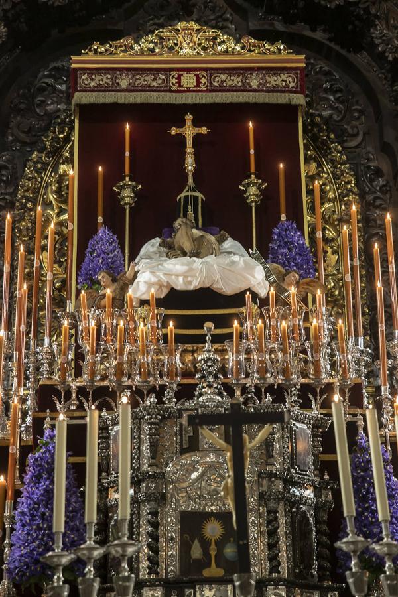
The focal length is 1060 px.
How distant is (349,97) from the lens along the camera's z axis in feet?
40.0

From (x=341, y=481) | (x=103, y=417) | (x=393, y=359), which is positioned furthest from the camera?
(x=393, y=359)

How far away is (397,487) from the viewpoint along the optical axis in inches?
326

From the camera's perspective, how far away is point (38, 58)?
12.4 metres

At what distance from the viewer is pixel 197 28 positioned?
39.1 ft

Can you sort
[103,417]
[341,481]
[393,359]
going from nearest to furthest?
[341,481] < [103,417] < [393,359]

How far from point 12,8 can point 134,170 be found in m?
2.27

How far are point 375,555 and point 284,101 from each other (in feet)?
17.8

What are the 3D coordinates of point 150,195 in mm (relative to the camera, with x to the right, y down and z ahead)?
(-523, -1106, 11328)

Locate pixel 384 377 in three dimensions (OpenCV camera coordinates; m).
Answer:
(1.66, 0.71, 9.45)

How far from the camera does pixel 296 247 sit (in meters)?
10.3

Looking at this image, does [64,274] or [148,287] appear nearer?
[148,287]

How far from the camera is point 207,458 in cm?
778

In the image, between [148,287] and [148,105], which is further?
[148,105]

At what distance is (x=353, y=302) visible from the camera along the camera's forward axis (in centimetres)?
1114

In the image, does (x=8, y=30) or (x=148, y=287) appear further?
(x=8, y=30)

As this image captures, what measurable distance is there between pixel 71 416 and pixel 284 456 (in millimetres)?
2066

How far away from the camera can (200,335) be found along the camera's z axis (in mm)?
9359

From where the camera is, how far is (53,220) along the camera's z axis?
37.8ft

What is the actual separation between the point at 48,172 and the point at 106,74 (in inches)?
50.6

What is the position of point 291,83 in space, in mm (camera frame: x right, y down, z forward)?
(1002, -2331, 11438)

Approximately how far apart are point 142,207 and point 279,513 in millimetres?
4508

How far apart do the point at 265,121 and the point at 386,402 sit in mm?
3795
